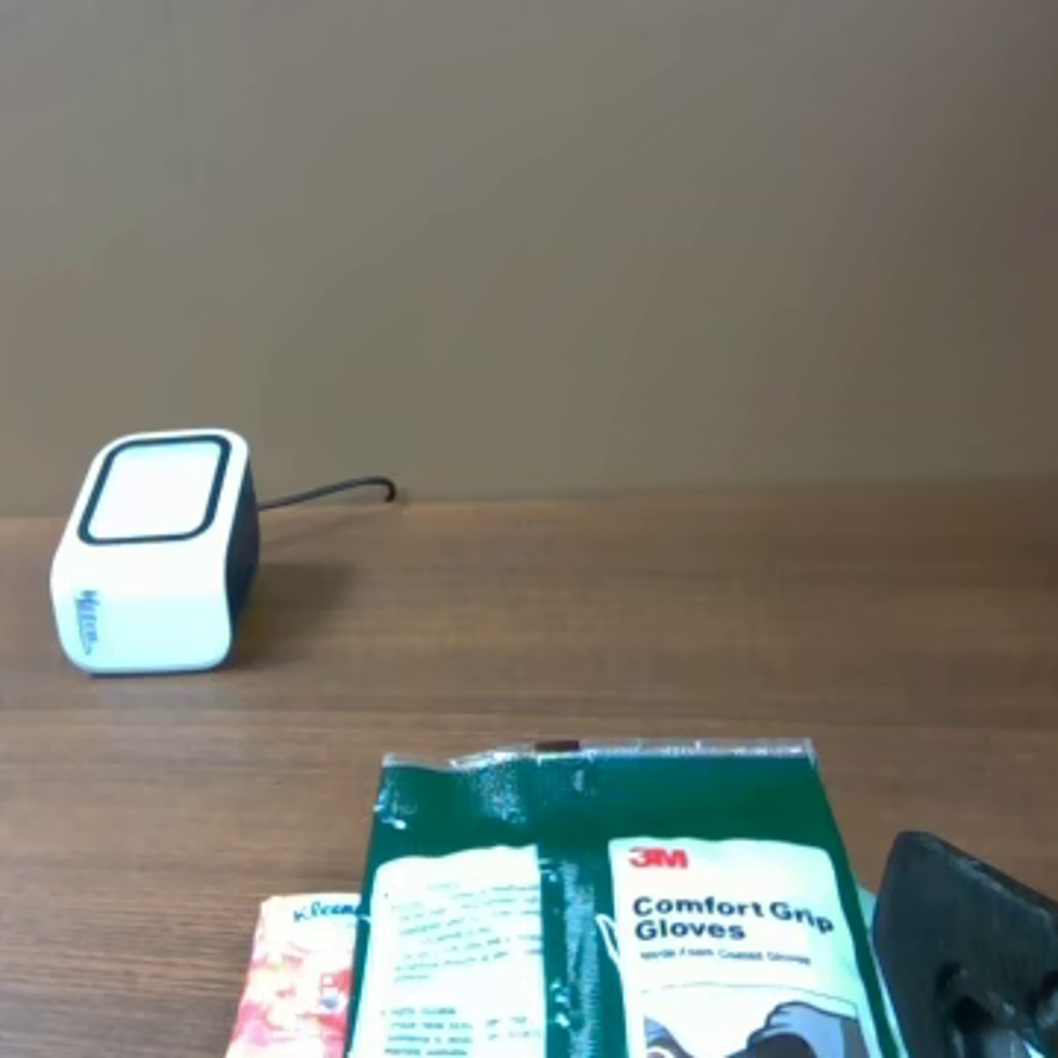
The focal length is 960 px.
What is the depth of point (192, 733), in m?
0.430
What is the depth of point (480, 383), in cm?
60.5
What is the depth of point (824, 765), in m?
0.369
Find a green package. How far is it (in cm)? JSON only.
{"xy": [612, 912], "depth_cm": 24.9}
